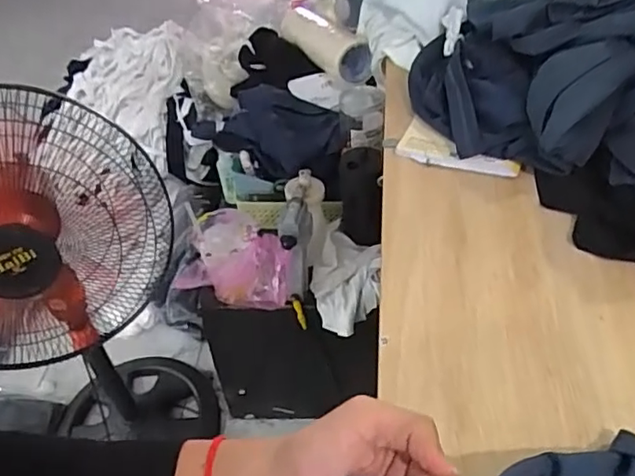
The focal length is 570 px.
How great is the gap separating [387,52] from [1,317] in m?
0.777

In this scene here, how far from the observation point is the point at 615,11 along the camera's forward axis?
73.1cm

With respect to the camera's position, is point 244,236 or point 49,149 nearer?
point 49,149

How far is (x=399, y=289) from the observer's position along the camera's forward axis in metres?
0.653

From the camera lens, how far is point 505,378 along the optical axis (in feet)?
1.841

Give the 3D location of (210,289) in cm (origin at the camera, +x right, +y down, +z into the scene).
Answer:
(-20.2, 9.7, 108.2)

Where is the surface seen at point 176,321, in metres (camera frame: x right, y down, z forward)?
(-0.383, 0.227, 1.559)

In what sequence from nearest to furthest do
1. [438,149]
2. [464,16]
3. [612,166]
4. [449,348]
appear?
[449,348] → [612,166] → [438,149] → [464,16]

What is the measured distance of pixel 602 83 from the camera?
708 millimetres

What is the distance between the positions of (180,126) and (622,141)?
3.593 feet

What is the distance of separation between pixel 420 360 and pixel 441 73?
1.595 ft

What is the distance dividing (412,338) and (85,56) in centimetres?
150.9

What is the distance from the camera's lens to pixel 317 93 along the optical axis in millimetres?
1273

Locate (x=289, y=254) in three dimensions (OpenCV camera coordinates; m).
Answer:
(-0.050, 0.030, 1.022)

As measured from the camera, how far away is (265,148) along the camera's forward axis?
47.78 inches

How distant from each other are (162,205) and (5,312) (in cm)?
50.5

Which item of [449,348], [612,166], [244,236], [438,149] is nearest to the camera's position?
[449,348]

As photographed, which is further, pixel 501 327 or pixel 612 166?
pixel 612 166

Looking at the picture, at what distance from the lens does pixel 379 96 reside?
1.095 meters

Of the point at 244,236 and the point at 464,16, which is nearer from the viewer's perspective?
the point at 464,16

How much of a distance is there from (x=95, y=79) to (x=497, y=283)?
1.379 meters

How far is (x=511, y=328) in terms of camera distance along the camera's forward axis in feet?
1.975

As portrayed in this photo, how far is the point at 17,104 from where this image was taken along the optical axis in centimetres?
78.6
